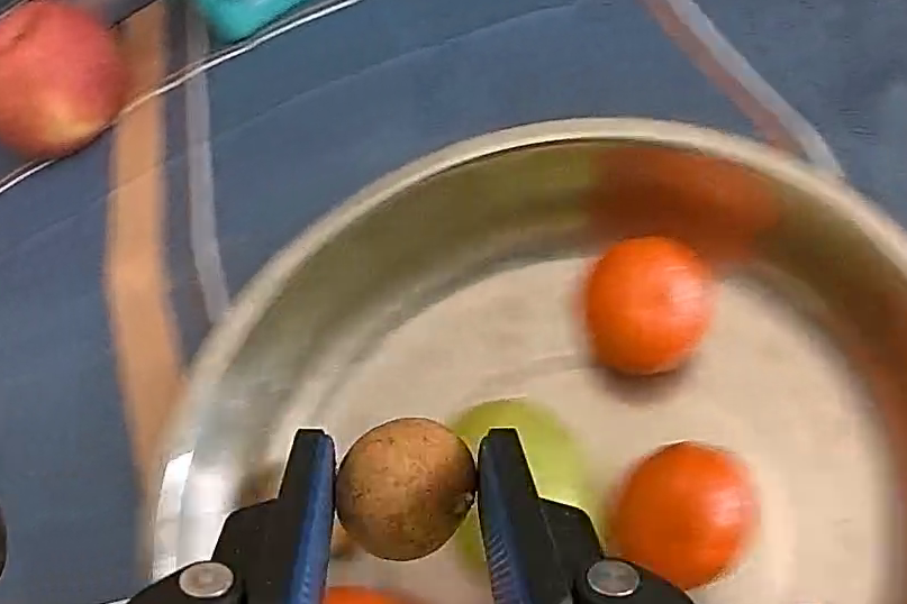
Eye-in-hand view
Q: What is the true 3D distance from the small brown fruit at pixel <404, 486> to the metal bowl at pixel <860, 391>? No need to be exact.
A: 132 mm
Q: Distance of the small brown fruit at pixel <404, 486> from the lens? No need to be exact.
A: 112 mm
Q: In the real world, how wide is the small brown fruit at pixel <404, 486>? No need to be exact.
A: 24 mm
